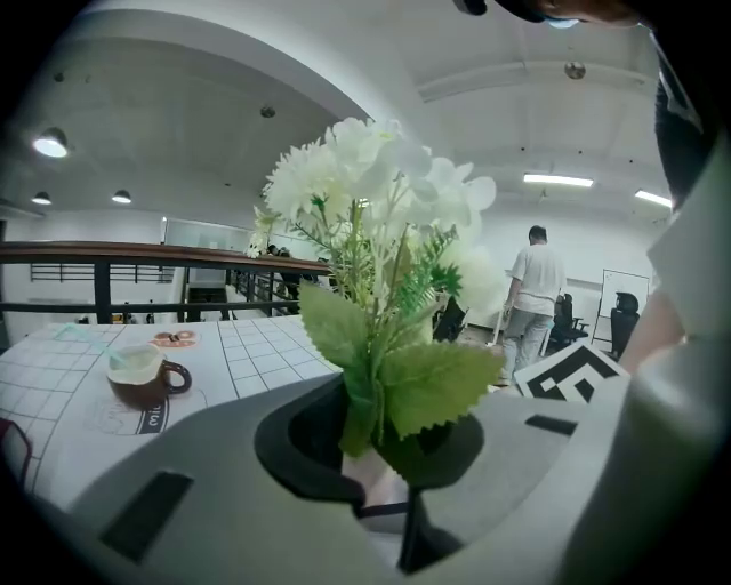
Measured point to point, the spot at (x=508, y=193) and the flowers at (x=376, y=193) are 473.7 cm apart.
The flowers at (x=376, y=193) appears at a camera distance of 8.3 cm.
Measured from the camera, the spot at (x=238, y=337) is 39.7 cm away.
In this image, the depth of the spot at (x=353, y=175) is roughly 8.1 cm.
In this image, the depth of the spot at (x=330, y=310) is roughly 8.4 cm.
